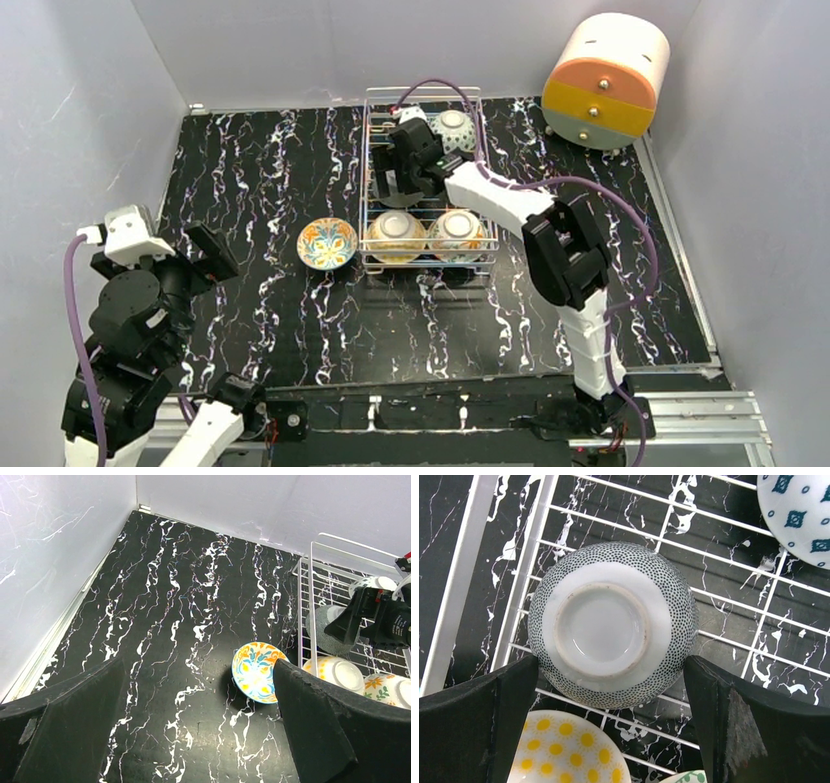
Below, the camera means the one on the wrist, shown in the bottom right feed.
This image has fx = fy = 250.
left or right to line up w/ the yellow-sun bowl at [563, 750]?
Hmm, left.
Is the dotted bowl at [612, 625] at a distance of less than 0.051 m from the tips of the gripper fingers? Answer yes or no.
yes
